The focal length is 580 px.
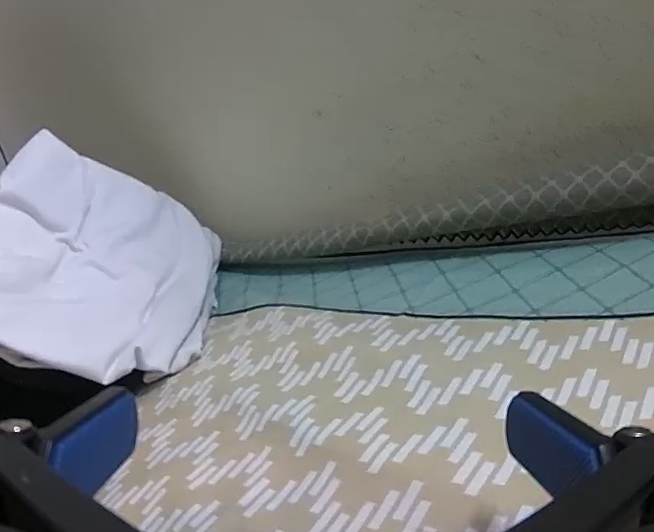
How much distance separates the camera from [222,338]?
13.82 inches

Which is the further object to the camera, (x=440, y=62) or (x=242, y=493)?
(x=440, y=62)

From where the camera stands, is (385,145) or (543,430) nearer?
(543,430)

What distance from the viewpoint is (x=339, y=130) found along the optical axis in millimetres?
413

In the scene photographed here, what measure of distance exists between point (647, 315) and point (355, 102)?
10.00 inches

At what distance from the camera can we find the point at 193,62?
436mm

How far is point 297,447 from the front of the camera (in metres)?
0.232

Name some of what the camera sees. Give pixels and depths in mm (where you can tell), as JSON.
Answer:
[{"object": "black garment", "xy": [9, 384]}, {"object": "mat", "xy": [464, 400], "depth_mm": 213}, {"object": "wall", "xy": [385, 46], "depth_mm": 364}, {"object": "white garment", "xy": [87, 266], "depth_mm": 351}]

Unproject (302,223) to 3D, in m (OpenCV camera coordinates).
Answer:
(-0.020, -0.034, 0.471)

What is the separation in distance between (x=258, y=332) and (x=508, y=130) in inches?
7.94

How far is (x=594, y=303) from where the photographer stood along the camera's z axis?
23.5 centimetres

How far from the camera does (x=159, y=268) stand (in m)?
0.381

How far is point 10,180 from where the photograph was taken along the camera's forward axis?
0.355 meters

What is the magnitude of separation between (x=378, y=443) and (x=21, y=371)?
0.226 meters

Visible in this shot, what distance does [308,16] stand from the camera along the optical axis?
1.233 ft

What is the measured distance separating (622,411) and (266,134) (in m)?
0.340

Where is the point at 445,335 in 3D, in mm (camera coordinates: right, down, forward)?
(53, 31, 257)

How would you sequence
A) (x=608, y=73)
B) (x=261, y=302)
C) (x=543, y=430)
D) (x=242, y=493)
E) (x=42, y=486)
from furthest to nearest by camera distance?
1. (x=261, y=302)
2. (x=608, y=73)
3. (x=242, y=493)
4. (x=543, y=430)
5. (x=42, y=486)
